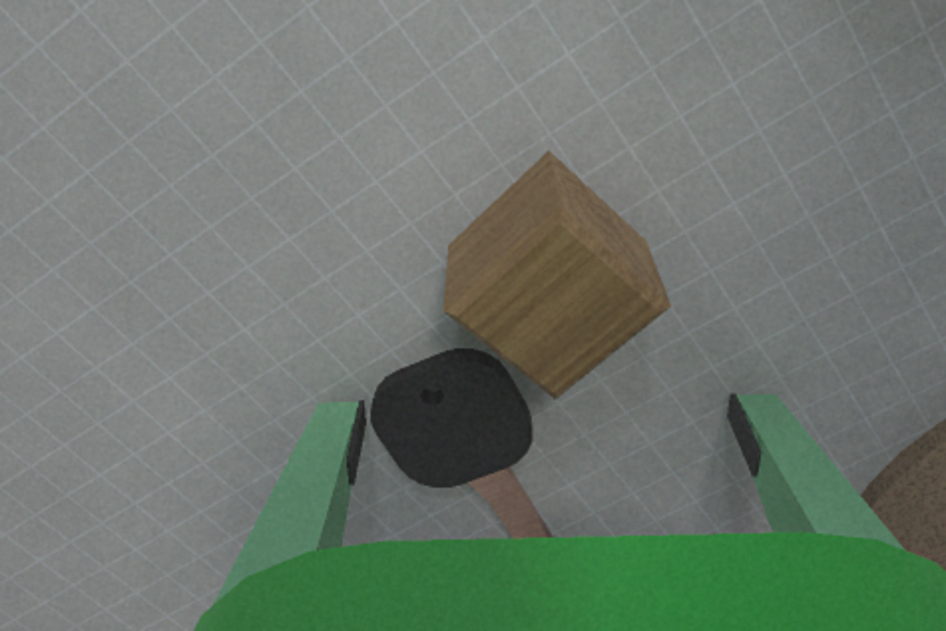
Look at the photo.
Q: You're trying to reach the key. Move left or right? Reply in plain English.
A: For the key, it's left.
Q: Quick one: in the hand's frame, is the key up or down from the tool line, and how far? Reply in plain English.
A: Looks like 0.003 m down.
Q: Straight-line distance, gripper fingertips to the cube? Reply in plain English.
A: Around 0.045 m, I'd say.
